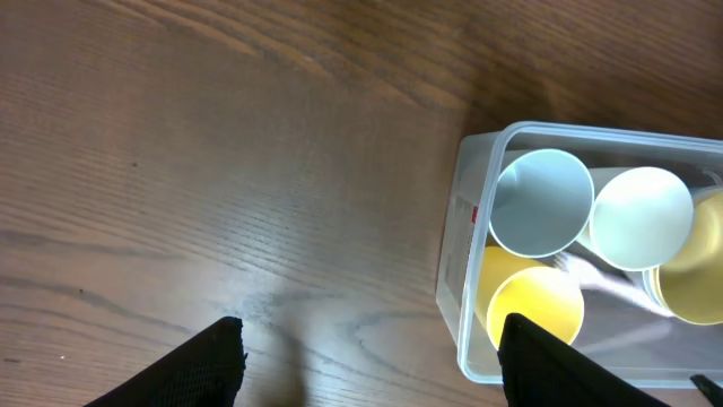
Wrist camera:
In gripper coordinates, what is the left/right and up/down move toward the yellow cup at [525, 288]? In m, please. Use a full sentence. In the gripper's frame, pointing the fingers straight at the yellow cup at [525, 288] calls for a shift of 0.121 meters right and 0.105 meters down.
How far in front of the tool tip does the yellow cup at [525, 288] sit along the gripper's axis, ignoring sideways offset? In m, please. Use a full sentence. The yellow cup at [525, 288] lies ahead of the gripper tips, along the gripper axis, by 0.147 meters.
